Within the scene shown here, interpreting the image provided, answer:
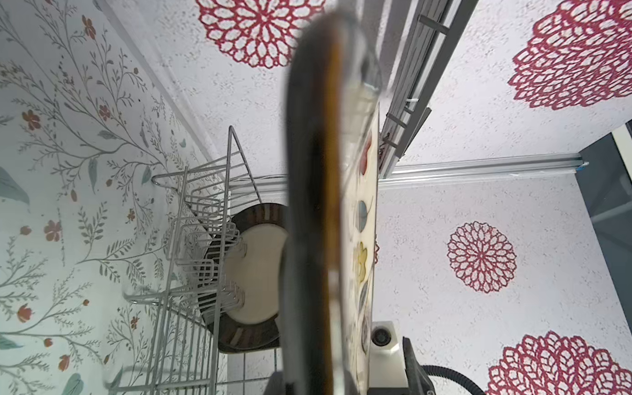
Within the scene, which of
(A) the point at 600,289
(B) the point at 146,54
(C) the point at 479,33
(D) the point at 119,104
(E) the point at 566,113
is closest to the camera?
(D) the point at 119,104

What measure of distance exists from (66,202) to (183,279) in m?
0.239

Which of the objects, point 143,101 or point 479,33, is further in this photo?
point 479,33

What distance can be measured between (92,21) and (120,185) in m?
0.158

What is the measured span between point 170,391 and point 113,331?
15.2 centimetres

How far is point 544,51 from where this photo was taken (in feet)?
1.658

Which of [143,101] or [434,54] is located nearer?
[434,54]

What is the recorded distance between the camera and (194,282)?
50.6cm

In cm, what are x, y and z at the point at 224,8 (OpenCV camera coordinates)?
(-11.9, -22.8, 40.6)

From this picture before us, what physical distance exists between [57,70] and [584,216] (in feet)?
3.592

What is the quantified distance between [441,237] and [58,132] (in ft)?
2.585

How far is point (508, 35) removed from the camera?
0.472 m

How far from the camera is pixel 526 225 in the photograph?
0.811 metres

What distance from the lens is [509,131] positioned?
0.717 metres

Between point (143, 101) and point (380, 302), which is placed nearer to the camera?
point (143, 101)

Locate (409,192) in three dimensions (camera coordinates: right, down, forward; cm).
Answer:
(25.6, -1.1, 85.1)

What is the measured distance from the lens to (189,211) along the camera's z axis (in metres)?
0.512

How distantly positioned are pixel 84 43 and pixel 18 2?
68 millimetres

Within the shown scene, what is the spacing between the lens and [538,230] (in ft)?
2.645

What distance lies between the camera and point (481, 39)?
47.6cm

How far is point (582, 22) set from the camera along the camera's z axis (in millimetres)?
462

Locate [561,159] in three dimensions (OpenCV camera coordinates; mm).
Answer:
(660, -93, 840)

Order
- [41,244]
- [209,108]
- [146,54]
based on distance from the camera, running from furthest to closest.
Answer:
[209,108]
[146,54]
[41,244]
